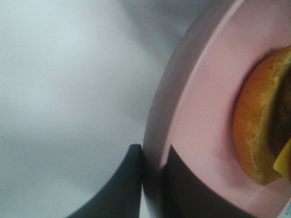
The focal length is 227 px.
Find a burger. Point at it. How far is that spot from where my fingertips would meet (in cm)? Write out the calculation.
Where the fingertips would meet: at (146, 159), depth ≈ 12.0 cm
Burger: at (254, 122), depth ≈ 13.8 cm
Ahead = object depth − fingertip depth = 13.8 − 12.0 = 1.8 cm
Right of the fingertips ≈ 6.6 cm
Down from the fingertips ≈ -1.8 cm
Distance = √(ahead² + right² + down²) = √(1.8² + 6.6² + (-1.8)²) = 7.1 cm
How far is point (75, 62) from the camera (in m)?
0.21
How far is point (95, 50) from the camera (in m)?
0.21
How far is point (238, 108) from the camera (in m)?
0.15
